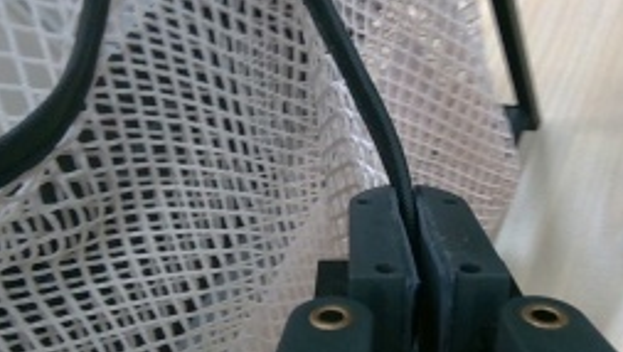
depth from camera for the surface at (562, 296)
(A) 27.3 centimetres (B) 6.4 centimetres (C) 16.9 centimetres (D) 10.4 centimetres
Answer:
(A)
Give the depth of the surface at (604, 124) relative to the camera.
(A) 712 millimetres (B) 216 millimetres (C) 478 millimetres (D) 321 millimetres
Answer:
(D)
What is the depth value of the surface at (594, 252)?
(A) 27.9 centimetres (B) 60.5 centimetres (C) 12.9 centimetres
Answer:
(A)
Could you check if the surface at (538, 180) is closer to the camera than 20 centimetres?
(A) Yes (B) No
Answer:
(B)
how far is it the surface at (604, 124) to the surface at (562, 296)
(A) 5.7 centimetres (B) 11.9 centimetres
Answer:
(B)
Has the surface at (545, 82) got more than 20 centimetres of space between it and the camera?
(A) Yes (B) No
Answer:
(A)
